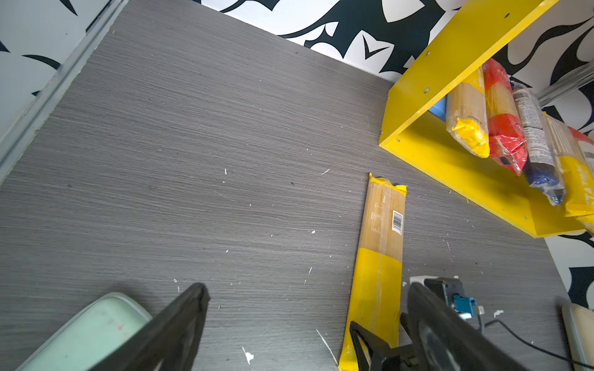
Estimate the distance between the camera and the spot at pixel (480, 23). Give it in m. Answer: 0.330 m
How far into the scene is the spot at pixel (436, 267), counting from the camera? Give it in m. Answer: 0.418 m
Measure how far the spot at pixel (480, 23) and the spot at pixel (419, 24) are from each other. Give it in m. Answer: 0.237 m
depth check: the spot at pixel (259, 289) vs the spot at pixel (350, 55), which is farther Answer: the spot at pixel (350, 55)
Which of the two, the spot at pixel (517, 149) or the spot at pixel (199, 33), is further from the camera? Answer: the spot at pixel (199, 33)
For the log: distance between the spot at pixel (517, 149) and the spot at pixel (199, 33)? Give it in m. Answer: 0.632 m
The spot at pixel (419, 24) is how far from the camera? Give it in m. Answer: 0.526 m
